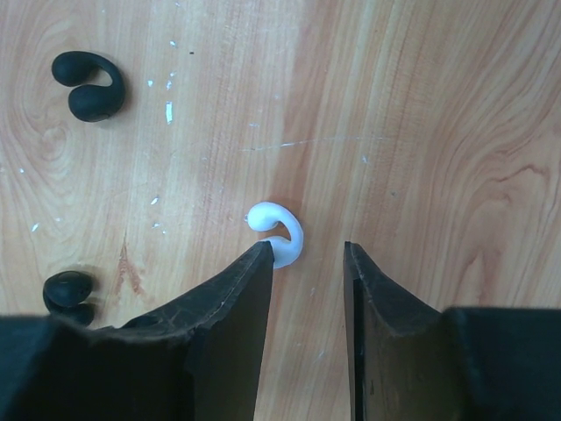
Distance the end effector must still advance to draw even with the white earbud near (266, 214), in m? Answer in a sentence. The along-axis distance from the fingertips to the white earbud near (266, 214) works out to 0.019m.
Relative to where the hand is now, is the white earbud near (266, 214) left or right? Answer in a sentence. Relative to the end effector, the white earbud near (266, 214) falls on the left.
